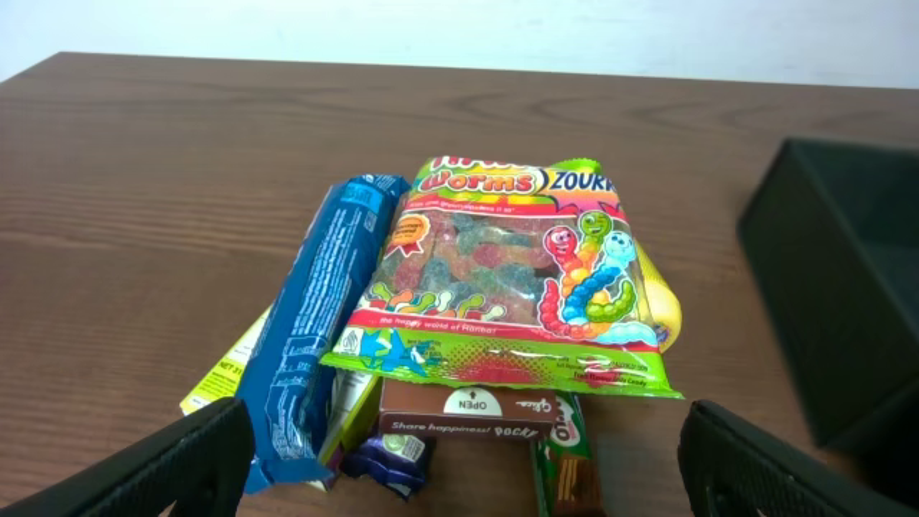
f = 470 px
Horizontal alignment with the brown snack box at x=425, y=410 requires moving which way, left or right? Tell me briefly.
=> Pretty sure it's left.
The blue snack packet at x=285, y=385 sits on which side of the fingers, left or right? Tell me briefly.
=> The blue snack packet at x=285, y=385? left.
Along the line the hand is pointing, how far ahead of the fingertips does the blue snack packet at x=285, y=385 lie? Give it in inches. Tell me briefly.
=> Around 2.8 in forward.
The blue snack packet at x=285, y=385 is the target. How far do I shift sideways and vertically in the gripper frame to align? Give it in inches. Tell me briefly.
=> The gripper should go 2.7 in left and 2.1 in down.
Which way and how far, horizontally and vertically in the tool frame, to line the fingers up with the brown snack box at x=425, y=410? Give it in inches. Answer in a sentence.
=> It's 0.6 in left and 2.6 in down in the gripper's frame.
